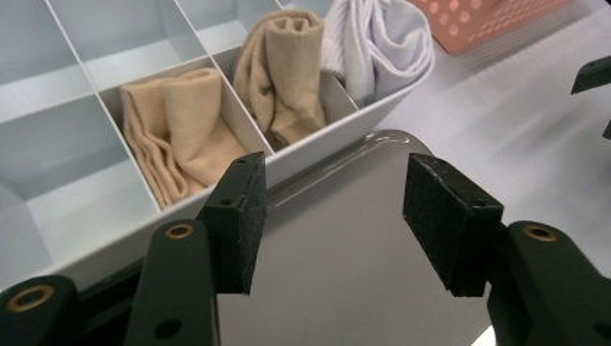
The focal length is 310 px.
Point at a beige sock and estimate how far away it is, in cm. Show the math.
Location: (277, 78)
Edges: (234, 78), (319, 77)
Apparent size = √((319 − 234)² + (78 − 77)²) = 85 px
Real size ≈ 4.8 cm
Distance = focal length × real size / apparent size = 310 × 4.8 / 85 = 17.5 cm
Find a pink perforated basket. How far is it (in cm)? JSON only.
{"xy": [467, 22], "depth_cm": 28.2}
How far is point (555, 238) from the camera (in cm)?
6.5
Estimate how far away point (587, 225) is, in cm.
27.3
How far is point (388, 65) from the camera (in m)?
0.176
